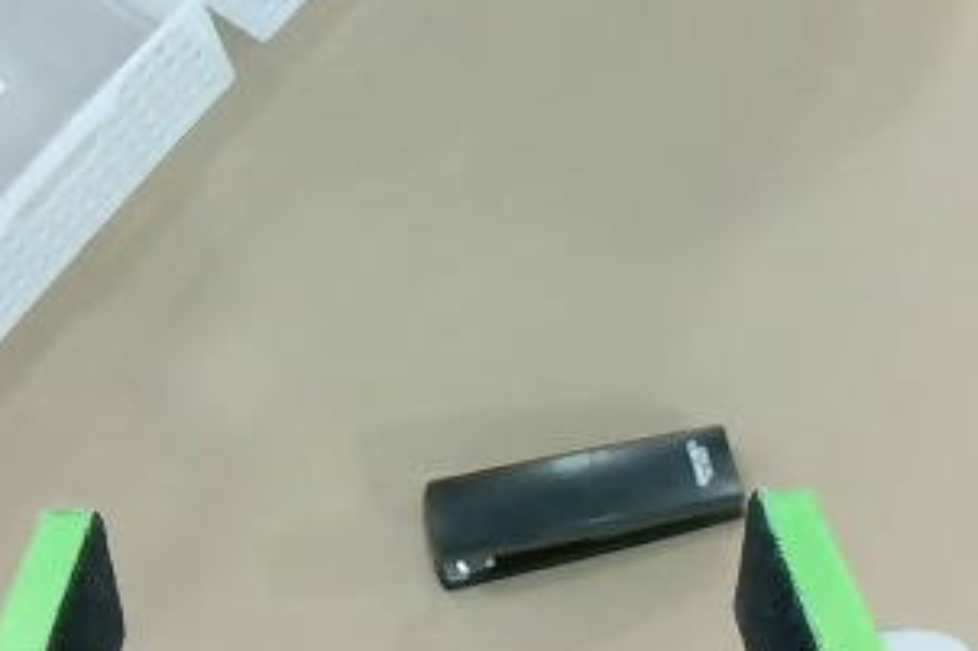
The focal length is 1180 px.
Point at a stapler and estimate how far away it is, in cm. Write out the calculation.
Position in the image: (591, 503)
Edge pixels: (425, 538), (736, 476)
Size in the image = √((736 - 425)² + (538 - 476)²) = 317 px
Real size ≈ 11.3 cm
Distance from the camera = focal length × real size / size in the image = 1180 × 11.3 / 317 = 42.1 cm
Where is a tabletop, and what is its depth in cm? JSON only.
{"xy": [830, 140], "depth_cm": 48.5}
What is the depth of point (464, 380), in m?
0.48
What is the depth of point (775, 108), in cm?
49.8
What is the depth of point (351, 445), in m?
0.48
